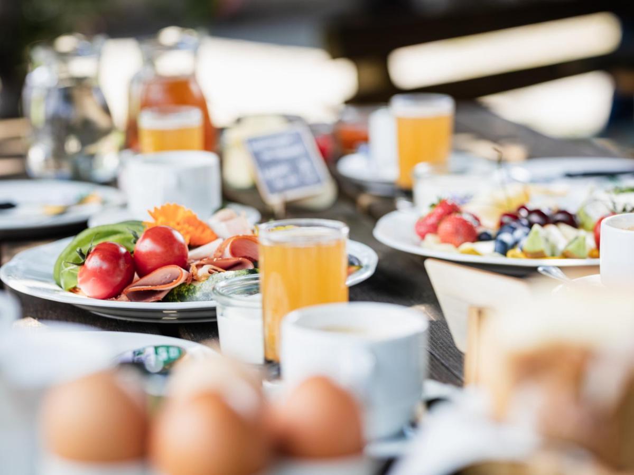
Tell me the distance from the viewpoint to the white ceramic cup at pixel (361,357).
80.4 centimeters.
How far into the scene is the white plate at pixel (411,243), counting from the camera?
133.4 centimeters.
Depth to the glass jar at pixel (69,113), please.
176.5 centimeters.
checking depth order, the glass of orange juice at pixel (299,269) or the fruit platter at pixel (507,227) nearer the camera?
The glass of orange juice.
What distance is there between the fruit platter at pixel (507,227) and the glass of orange juice at pixel (299,269)?
36.0 centimeters.
Measure point (270,252) to the white ceramic cup at pixel (361,357), straight line.
17.4 centimeters.
